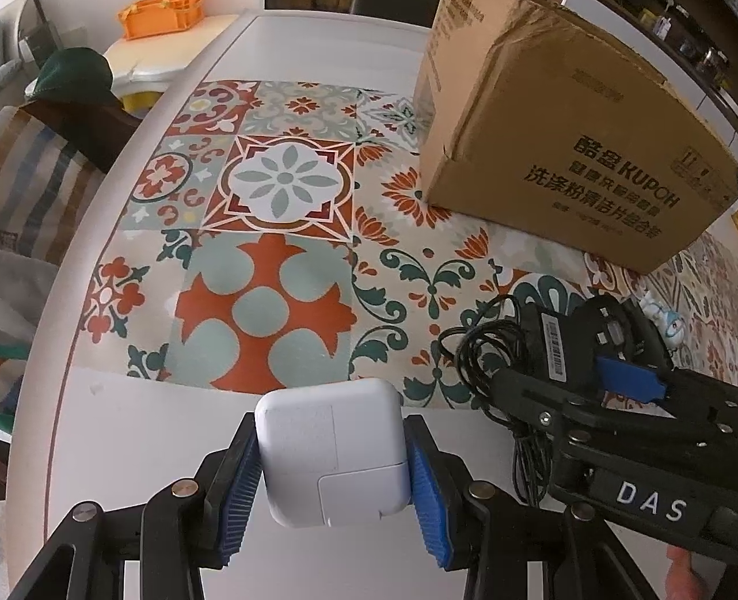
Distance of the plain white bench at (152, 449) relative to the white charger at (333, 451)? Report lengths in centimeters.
About 10.0 centimetres

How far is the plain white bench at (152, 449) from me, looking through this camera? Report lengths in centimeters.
About 13.0 centimetres

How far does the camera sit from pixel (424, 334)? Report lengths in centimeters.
About 18.5 centimetres

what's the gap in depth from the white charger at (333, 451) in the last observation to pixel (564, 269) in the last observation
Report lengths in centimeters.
About 14.1 centimetres

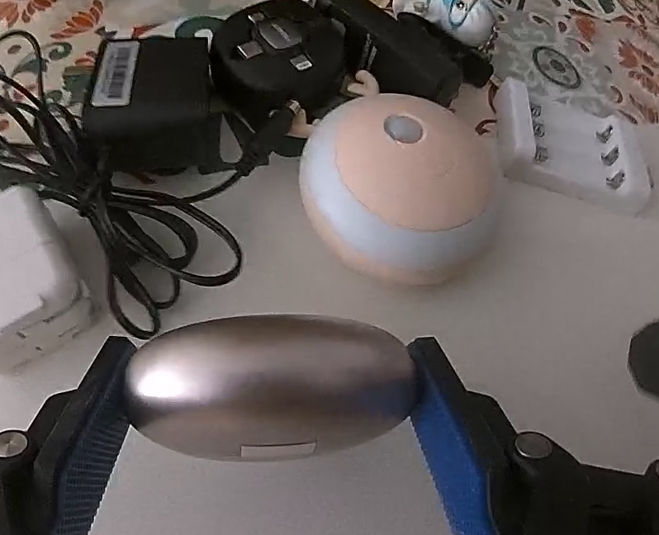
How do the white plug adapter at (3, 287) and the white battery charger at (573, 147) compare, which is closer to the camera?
The white plug adapter

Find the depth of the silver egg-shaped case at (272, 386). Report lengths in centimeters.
About 9.2 centimetres

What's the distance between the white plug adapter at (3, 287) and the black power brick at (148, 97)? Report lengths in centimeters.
About 7.4 centimetres

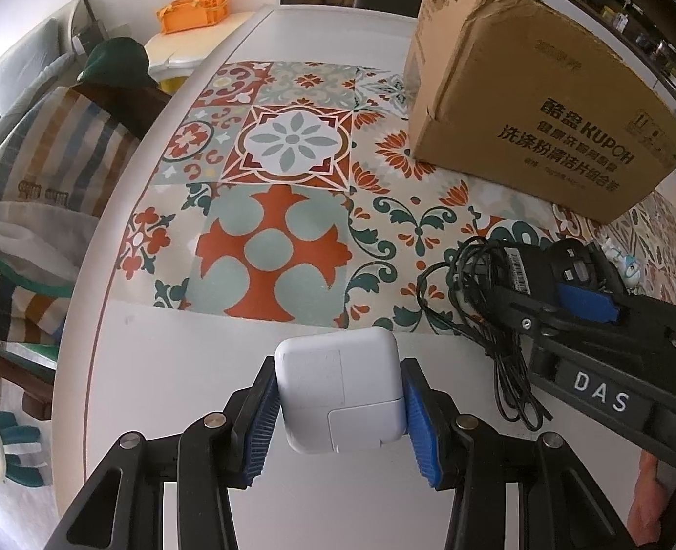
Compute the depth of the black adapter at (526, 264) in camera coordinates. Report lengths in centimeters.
About 15.2 centimetres

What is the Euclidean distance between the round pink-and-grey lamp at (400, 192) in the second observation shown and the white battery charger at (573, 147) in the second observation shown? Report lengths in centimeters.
About 11.5 centimetres

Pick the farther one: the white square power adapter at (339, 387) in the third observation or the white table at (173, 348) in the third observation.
The white table

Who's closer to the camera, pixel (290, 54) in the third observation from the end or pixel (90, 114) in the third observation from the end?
Pixel (90, 114) in the third observation from the end

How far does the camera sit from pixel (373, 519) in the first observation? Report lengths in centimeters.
About 9.1 centimetres

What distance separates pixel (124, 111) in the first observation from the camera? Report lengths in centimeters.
About 26.1 centimetres

